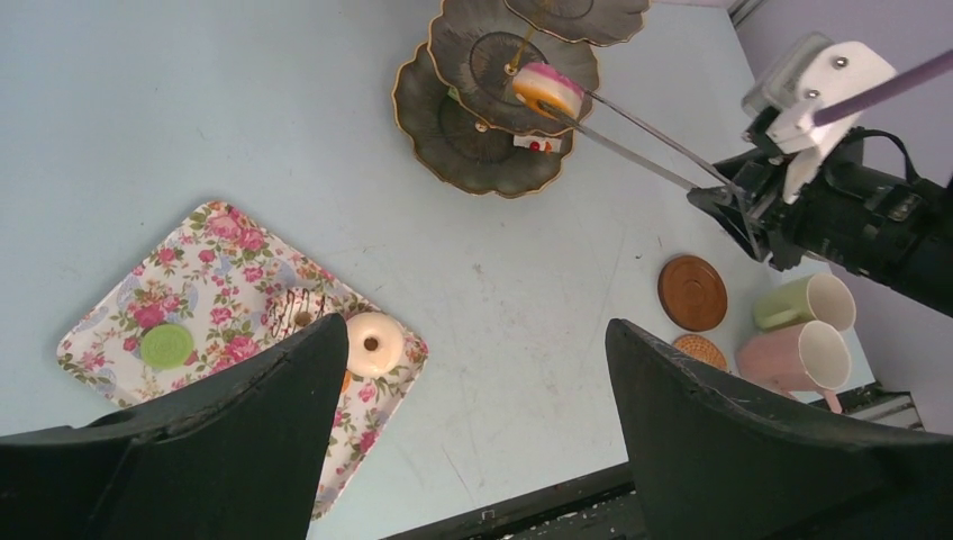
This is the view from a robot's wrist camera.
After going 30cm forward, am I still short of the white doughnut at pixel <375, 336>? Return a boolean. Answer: False
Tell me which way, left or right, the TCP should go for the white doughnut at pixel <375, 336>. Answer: Should be left.
